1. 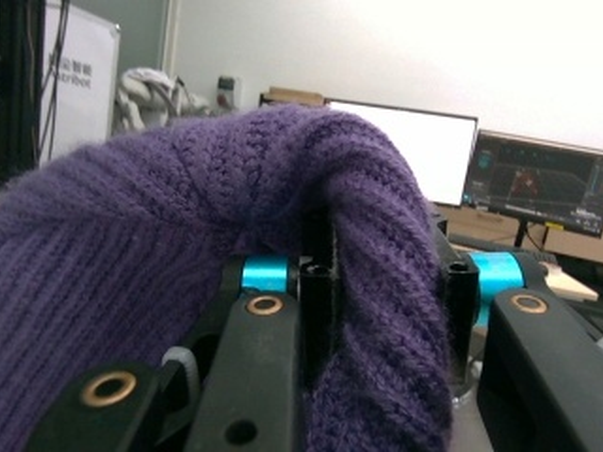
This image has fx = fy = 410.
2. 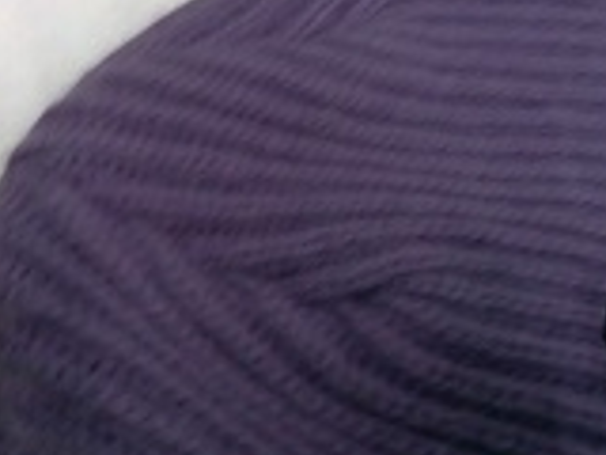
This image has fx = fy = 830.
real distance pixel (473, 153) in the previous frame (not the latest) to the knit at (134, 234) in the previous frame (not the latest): 177 cm.
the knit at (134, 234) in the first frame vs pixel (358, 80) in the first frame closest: The knit at (134, 234) in the first frame.
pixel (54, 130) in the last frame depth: 13 cm.
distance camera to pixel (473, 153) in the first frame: 166 cm.
